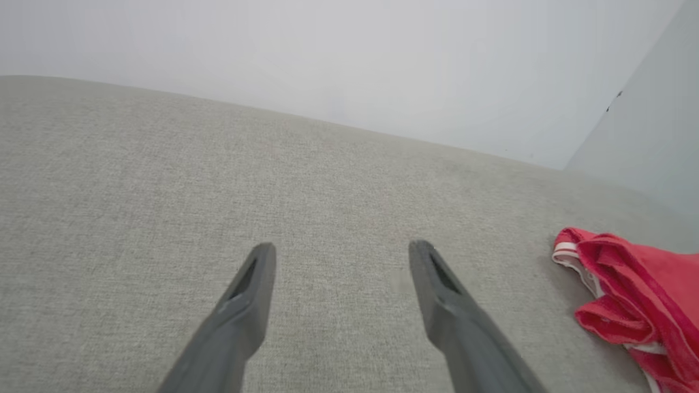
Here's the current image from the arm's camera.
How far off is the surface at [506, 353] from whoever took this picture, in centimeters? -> 6.4cm.
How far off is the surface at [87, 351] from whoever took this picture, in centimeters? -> 15.3cm.
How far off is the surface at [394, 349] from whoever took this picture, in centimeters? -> 19.3cm.
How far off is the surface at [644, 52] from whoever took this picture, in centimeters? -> 65.4cm.
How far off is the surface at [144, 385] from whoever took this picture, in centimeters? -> 14.9cm.
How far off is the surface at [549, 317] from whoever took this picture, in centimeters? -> 24.2cm.
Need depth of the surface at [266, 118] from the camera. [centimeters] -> 39.7cm.
